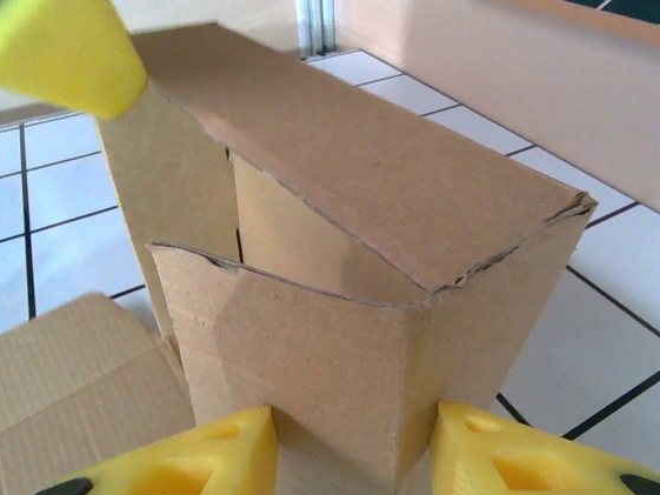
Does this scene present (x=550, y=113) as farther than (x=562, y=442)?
Yes

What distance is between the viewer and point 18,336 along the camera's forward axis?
0.865 ft

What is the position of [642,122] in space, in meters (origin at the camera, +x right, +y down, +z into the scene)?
(0.215, -0.086, 0.314)

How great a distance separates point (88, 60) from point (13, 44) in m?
0.016

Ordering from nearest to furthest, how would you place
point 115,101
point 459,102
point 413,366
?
point 413,366, point 115,101, point 459,102

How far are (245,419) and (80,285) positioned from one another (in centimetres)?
25.7

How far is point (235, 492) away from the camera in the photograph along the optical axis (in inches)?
2.47

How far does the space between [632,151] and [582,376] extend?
18.9cm

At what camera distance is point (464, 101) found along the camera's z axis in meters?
0.468

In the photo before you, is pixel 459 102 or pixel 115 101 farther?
pixel 459 102

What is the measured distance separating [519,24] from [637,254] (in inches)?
8.30

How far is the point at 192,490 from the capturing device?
0.236ft

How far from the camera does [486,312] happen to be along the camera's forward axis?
0.268 feet

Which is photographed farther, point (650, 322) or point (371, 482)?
point (650, 322)

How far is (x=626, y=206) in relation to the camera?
330 mm

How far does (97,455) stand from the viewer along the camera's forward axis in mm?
209

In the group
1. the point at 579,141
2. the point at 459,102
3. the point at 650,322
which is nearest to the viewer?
the point at 650,322

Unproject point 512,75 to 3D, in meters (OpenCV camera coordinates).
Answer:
(0.159, -0.150, 0.403)

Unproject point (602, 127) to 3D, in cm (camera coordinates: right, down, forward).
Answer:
(20.3, -8.9, 34.1)

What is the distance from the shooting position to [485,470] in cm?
6.3

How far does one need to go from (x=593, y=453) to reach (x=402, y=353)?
3.3cm

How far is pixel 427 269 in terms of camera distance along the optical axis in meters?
0.074

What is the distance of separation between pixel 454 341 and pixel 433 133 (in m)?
0.051
